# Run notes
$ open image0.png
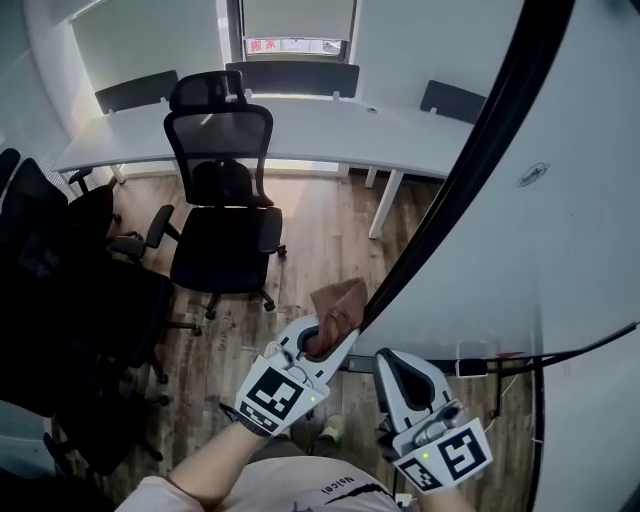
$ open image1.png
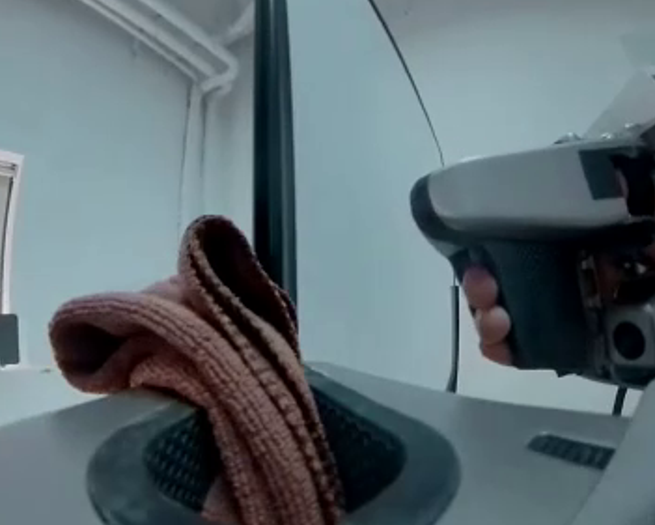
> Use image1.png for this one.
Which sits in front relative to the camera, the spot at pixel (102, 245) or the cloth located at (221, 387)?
the cloth located at (221, 387)
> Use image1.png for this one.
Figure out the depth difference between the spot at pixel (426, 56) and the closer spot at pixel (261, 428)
~1526 millimetres
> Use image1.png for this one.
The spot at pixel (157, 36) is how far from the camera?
~1234 millimetres
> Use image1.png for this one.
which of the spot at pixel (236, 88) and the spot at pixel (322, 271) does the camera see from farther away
the spot at pixel (236, 88)
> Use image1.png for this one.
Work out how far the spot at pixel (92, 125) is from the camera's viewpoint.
~1154 millimetres
